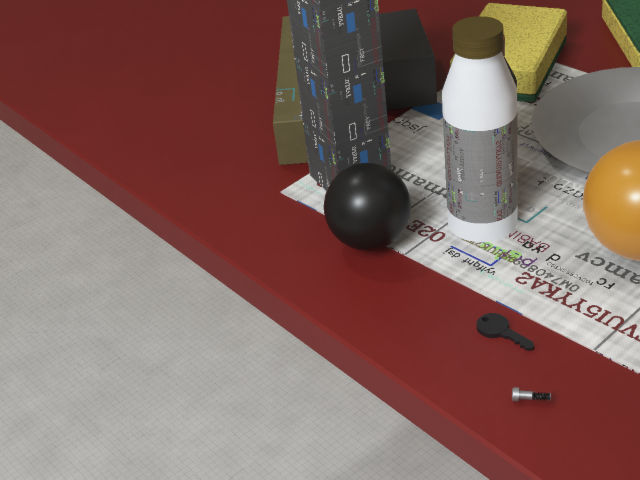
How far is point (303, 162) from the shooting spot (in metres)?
0.846

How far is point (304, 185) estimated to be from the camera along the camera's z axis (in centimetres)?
82.4

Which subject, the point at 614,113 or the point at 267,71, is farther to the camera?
the point at 267,71

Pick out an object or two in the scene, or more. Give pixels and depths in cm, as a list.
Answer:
- box (407, 61): 87.1 cm
- bottle (480, 134): 70.1 cm

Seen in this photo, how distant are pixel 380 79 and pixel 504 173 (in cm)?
10.5

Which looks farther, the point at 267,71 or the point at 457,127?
the point at 267,71

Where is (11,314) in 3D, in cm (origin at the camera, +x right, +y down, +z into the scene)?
(-51.2, 12.4, 191.5)

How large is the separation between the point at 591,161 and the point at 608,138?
0.044 meters

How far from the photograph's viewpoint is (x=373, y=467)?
156.6 cm

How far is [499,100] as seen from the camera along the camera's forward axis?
69.1 cm

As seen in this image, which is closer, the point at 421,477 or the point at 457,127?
the point at 457,127

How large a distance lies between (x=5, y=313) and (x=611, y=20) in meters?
1.269

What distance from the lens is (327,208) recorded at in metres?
0.735

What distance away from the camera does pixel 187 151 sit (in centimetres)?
88.0

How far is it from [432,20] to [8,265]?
1.226 m

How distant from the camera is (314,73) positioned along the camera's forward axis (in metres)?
0.754

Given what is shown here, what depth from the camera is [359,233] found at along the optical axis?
0.725 meters

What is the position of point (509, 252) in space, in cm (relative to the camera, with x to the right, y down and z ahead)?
(12.1, 0.8, 73.9)
